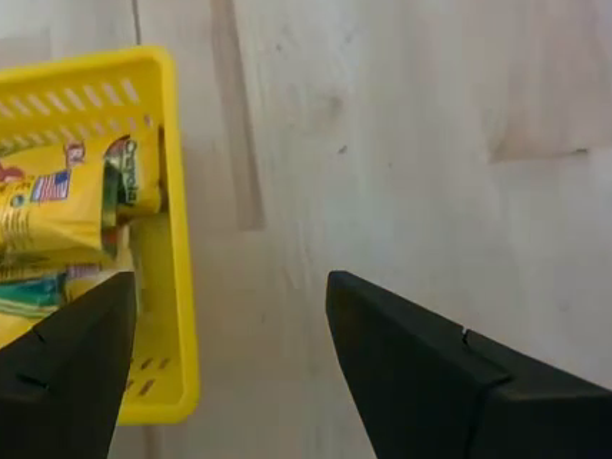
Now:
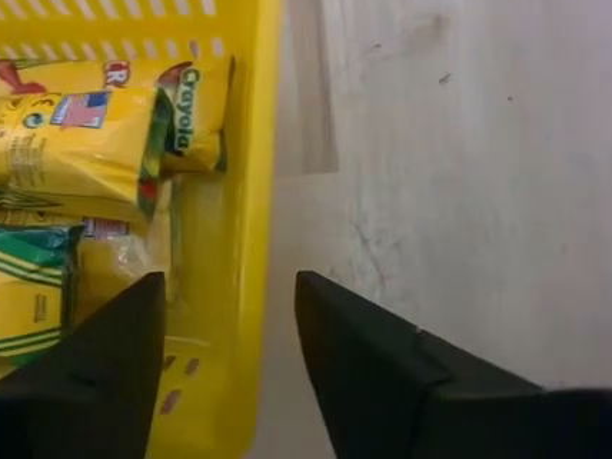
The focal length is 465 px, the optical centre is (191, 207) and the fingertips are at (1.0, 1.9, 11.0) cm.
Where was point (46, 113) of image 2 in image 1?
[26, 194]
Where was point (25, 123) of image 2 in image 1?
[11, 204]
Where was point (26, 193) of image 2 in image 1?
[20, 254]
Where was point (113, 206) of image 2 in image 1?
[86, 253]
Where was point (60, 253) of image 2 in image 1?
[54, 294]
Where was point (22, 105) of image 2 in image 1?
[7, 190]
